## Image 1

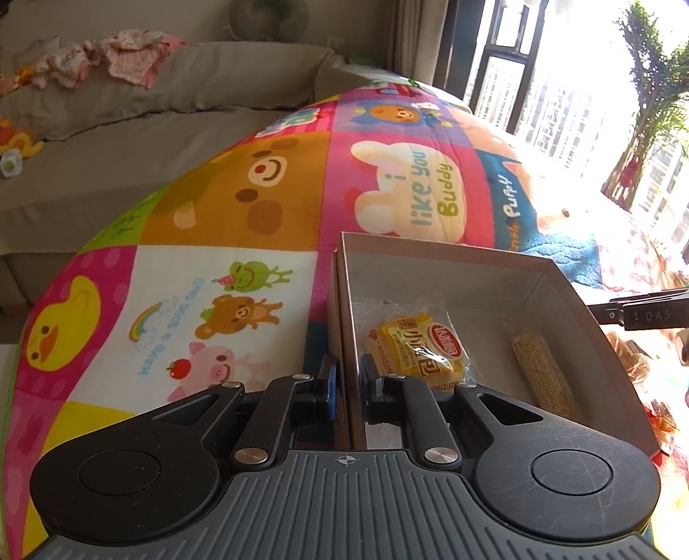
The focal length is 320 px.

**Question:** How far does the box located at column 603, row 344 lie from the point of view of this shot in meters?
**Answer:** 0.175 metres.

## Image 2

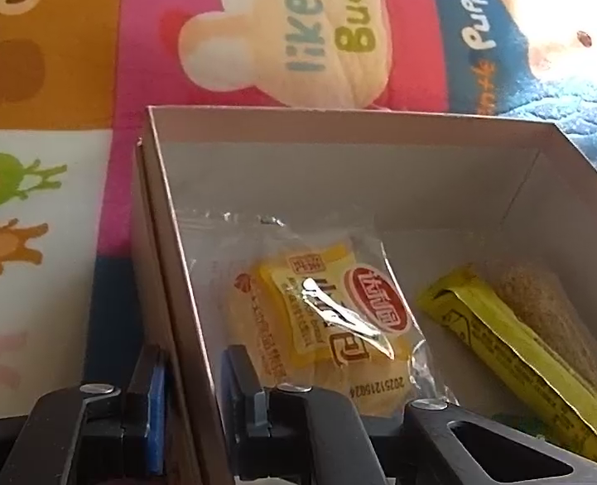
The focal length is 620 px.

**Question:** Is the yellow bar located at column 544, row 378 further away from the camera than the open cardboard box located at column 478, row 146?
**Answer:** No.

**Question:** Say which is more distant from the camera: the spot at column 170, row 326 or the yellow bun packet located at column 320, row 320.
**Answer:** The yellow bun packet located at column 320, row 320.

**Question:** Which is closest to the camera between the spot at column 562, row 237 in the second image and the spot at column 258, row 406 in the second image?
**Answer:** The spot at column 258, row 406 in the second image.

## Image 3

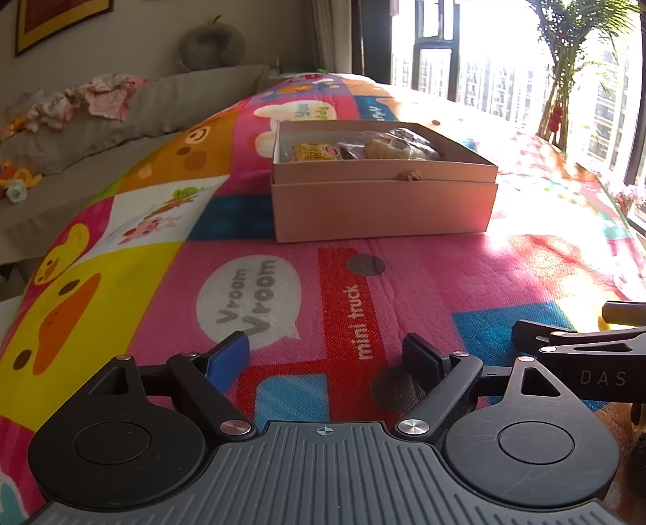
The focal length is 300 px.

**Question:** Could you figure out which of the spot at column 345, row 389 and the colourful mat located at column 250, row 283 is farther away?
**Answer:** The colourful mat located at column 250, row 283.

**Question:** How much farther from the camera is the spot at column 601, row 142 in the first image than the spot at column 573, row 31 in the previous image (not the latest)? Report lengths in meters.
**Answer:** 1.215 metres.

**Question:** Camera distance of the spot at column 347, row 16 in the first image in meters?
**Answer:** 1.019 metres.

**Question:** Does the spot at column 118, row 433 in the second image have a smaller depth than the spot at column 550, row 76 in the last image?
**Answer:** Yes.

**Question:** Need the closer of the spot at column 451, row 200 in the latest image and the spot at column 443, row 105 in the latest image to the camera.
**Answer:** The spot at column 451, row 200 in the latest image.

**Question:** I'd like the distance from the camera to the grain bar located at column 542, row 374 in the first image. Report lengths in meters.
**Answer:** 0.211 metres.

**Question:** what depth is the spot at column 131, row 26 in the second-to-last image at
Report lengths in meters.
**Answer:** 0.322 metres.

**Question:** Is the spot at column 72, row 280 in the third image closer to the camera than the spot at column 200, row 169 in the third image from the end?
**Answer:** Yes.

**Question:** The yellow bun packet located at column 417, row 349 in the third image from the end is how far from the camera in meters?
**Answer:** 0.190 metres.

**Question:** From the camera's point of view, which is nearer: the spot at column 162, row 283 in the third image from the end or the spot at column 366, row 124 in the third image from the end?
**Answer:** The spot at column 162, row 283 in the third image from the end.

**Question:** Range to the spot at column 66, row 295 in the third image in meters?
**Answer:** 0.187 metres.

